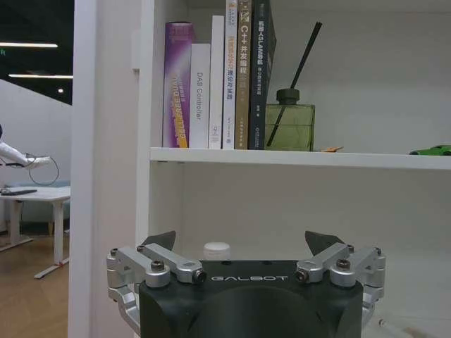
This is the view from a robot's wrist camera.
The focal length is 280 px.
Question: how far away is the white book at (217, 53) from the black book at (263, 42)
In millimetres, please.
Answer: 73

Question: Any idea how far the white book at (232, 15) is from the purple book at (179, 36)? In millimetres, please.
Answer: 88

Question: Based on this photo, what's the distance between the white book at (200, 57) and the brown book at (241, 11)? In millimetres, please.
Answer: 93

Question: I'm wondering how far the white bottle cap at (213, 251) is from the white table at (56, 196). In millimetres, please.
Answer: 2857

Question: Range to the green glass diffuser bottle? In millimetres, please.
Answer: 483

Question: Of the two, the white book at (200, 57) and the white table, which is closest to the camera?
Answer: white book

